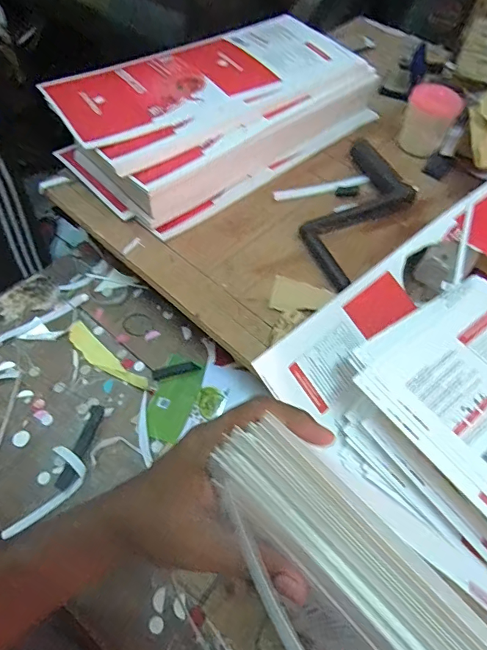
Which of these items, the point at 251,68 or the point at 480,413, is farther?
the point at 251,68

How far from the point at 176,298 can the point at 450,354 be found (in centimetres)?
27.4

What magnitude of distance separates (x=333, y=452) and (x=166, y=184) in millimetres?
329

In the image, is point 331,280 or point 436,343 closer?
point 436,343

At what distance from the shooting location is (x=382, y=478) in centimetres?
37.8

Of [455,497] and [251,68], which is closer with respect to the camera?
[455,497]

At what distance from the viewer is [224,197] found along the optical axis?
55.9 centimetres

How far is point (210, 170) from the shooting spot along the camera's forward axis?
51.8 centimetres

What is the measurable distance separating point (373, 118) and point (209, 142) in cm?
28.4

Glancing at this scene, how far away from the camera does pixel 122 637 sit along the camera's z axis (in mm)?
367

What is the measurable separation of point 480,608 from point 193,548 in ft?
0.837

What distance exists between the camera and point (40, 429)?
0.463 metres

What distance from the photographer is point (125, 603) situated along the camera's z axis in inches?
14.83

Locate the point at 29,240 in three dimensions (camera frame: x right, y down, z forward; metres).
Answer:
(-0.506, -0.200, 1.034)

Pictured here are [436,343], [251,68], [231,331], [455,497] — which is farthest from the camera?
[251,68]

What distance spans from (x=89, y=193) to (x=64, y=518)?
1.300 feet

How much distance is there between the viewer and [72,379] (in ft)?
1.625

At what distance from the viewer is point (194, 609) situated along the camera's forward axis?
0.375m

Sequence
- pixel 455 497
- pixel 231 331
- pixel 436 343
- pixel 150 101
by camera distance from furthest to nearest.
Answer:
pixel 150 101, pixel 231 331, pixel 436 343, pixel 455 497

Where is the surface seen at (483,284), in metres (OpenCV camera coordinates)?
(0.239, -0.041, 0.437)

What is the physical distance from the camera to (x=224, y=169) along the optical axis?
538 mm

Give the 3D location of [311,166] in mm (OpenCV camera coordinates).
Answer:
(93, -216, 597)

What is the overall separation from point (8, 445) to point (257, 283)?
31.0cm
